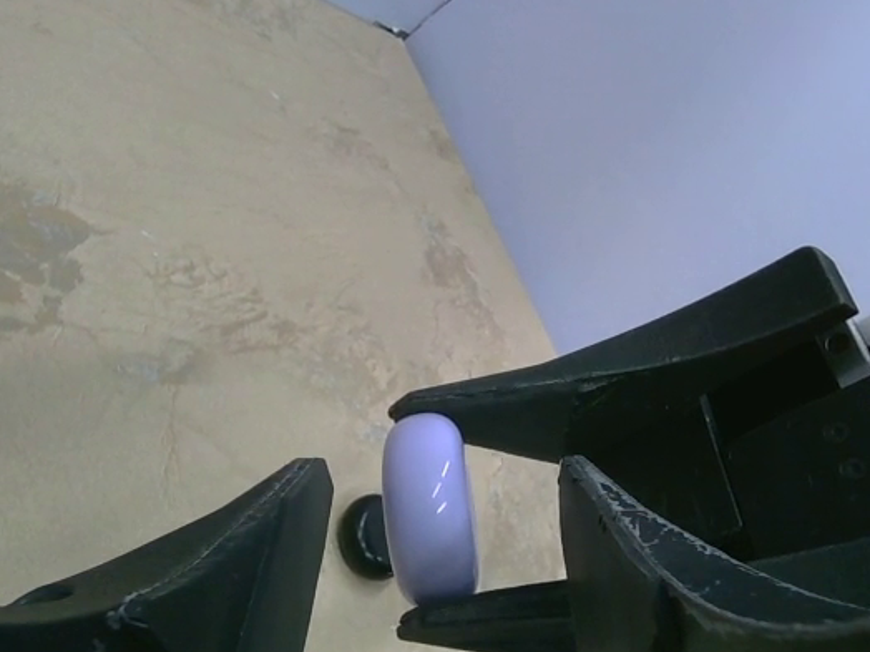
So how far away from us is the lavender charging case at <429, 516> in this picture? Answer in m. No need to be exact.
0.14 m
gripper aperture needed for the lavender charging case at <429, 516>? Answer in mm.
20 mm
